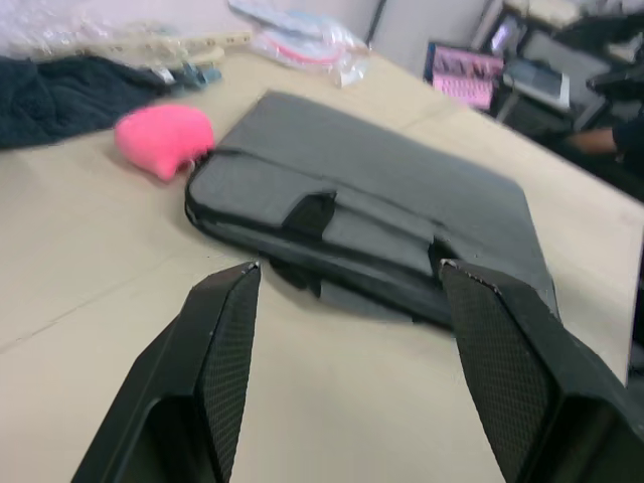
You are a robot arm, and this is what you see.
Is pixel (490, 312) or is pixel (218, 150) the farther one from the camera? Format: JSON
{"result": "pixel (218, 150)"}
What is the depth value of pixel (287, 219), in centimetres? Format: JSON
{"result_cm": 36.2}
what is distance of pixel (345, 213) to the camera
Use centimetres. Format: JSON
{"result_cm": 38.2}
Estimate the distance from the camera to pixel (79, 304). Use centimetres. Format: JSON
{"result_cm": 30.4}
Need depth of pixel (32, 145) from the camera. Use centimetres. Format: JSON
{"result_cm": 40.6}
